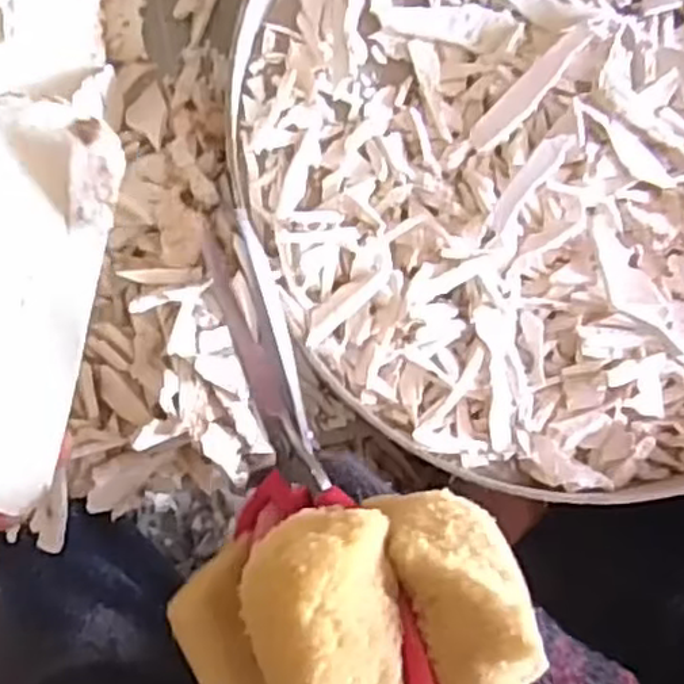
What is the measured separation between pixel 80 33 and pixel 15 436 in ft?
0.59

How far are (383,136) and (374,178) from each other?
0.063 feet

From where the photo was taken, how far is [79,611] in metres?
0.43

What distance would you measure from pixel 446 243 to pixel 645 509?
0.20m

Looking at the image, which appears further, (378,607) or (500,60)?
(500,60)

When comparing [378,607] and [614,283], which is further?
[614,283]

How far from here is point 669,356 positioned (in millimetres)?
374

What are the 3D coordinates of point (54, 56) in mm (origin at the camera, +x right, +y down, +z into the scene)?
(-121, -121, 358)

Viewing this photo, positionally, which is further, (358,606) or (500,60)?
(500,60)

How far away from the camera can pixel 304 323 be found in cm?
34.6

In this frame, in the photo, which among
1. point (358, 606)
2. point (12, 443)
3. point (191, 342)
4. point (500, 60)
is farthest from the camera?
point (500, 60)

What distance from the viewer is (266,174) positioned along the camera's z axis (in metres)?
0.38

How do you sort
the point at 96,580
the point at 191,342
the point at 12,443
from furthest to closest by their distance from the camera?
1. the point at 96,580
2. the point at 191,342
3. the point at 12,443

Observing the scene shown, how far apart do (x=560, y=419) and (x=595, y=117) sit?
133 millimetres

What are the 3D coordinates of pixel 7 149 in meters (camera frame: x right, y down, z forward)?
(-0.112, -0.064, 0.284)

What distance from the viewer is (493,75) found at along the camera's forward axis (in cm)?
37.7

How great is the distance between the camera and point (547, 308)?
36.8 cm

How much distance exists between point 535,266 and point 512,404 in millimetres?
62

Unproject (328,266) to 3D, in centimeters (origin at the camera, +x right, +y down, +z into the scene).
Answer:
(-0.6, -3.2, 36.3)

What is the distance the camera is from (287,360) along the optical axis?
10.55 inches

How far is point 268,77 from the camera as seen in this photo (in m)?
0.38

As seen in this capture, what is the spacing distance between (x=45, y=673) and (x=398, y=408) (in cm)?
21.4

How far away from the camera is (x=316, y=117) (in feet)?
1.24
